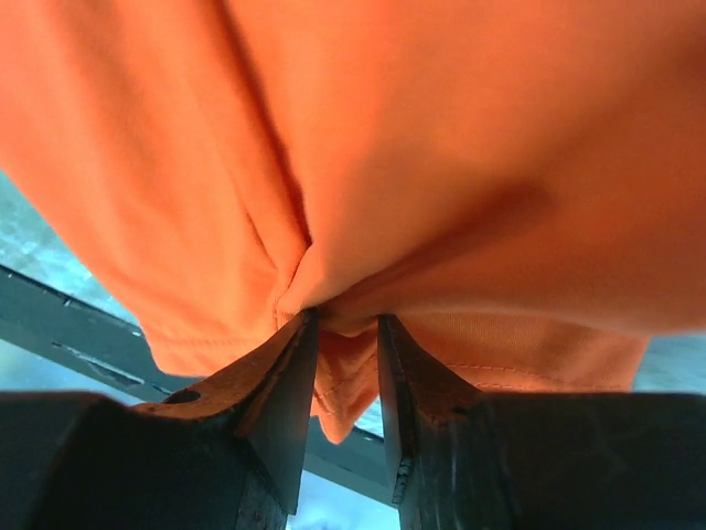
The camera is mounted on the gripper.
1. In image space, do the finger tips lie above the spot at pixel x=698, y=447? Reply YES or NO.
YES
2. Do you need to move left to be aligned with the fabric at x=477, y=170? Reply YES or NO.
NO
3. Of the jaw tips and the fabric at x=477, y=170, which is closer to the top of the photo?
the fabric at x=477, y=170
